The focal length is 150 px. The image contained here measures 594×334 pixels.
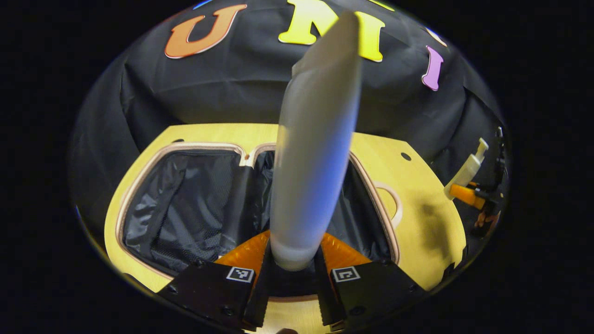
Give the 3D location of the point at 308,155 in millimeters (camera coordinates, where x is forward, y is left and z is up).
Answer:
(68, -6, 7)

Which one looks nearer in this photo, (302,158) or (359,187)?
(302,158)

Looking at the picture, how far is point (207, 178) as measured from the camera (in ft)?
0.760

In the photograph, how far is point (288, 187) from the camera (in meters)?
0.077

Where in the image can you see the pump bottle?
(466, 171)

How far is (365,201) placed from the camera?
0.225 m

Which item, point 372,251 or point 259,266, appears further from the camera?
point 372,251

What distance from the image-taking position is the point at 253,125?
486 mm

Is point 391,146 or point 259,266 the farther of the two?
point 391,146

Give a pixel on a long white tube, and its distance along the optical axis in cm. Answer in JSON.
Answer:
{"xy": [315, 162], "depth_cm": 6.9}

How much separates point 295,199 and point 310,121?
0.046 metres

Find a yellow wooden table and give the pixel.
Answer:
(427, 222)

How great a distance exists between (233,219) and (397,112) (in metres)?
0.675

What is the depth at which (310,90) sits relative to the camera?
0.199 feet

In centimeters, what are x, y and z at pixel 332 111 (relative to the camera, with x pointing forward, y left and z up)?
(6.1, -1.6, 3.0)

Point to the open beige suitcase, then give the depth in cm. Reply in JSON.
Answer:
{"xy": [185, 204], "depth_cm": 18.6}

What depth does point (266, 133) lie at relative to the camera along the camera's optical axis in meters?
0.454

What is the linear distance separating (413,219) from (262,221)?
0.353 meters

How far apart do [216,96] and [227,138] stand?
0.555ft

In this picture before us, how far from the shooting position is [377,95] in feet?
1.357

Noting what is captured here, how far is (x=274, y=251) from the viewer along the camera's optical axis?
0.332 ft
